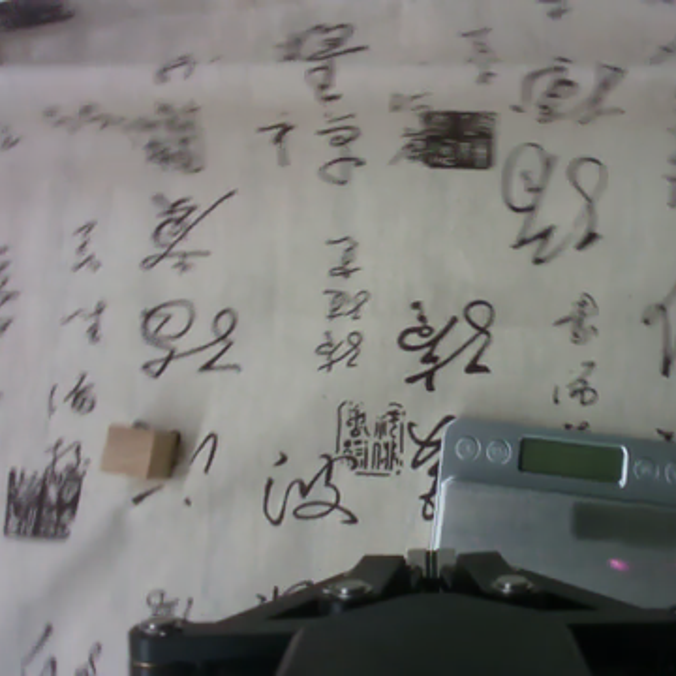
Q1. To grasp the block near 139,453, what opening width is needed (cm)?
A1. about 1.9 cm

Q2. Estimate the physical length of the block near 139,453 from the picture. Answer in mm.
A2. about 28 mm

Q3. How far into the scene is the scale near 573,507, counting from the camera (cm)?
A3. about 33.4 cm

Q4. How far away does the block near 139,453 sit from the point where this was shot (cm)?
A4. about 33.2 cm

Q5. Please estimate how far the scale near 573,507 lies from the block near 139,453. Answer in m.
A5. about 0.171 m

